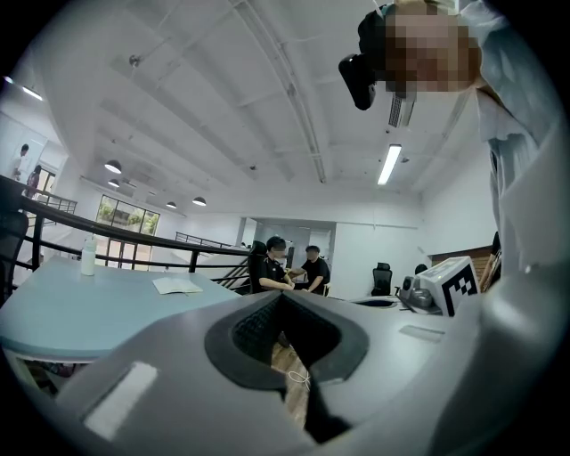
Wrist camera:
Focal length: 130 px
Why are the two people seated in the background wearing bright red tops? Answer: They aren't; their tops are dark.
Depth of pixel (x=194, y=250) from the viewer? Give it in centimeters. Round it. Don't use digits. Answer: One hundred twenty-six centimetres
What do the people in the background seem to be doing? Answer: Sitting together, perhaps working or talking.
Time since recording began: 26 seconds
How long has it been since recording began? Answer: 26 seconds
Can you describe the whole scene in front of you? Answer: I see a large white indoor space with a high ceiling, strip lights and hanging lamps. Two people in dark tops sit in the background, while someone in a light top is close by at the upper right. There is a table with a bottle and a pale, flat, paper-like item on it, and a dark railing runs behind it.
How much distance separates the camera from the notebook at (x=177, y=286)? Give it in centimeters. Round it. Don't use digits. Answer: Seventy centimetres
